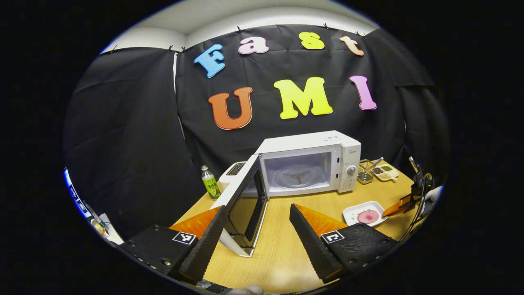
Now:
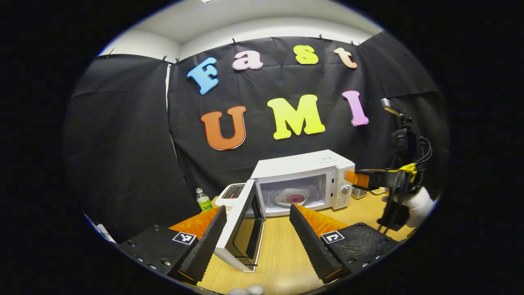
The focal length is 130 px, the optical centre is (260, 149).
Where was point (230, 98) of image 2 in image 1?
[236, 80]
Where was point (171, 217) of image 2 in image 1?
[176, 198]
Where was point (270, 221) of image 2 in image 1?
[274, 202]
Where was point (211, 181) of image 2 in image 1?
[217, 160]
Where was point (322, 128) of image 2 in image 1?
[330, 110]
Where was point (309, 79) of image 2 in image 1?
[315, 63]
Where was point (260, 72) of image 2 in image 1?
[266, 56]
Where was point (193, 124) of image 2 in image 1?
[201, 106]
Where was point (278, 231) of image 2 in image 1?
[280, 213]
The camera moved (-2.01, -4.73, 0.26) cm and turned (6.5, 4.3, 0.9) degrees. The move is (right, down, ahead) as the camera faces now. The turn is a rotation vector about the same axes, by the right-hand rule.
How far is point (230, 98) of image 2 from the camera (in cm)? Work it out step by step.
Same point in image 1: (236, 80)
Lens distortion: too large to triangulate
Depth: about 75.4 cm
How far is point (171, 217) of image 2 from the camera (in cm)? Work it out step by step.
Same point in image 1: (176, 198)
Lens distortion: too large to triangulate
Depth: about 61.0 cm
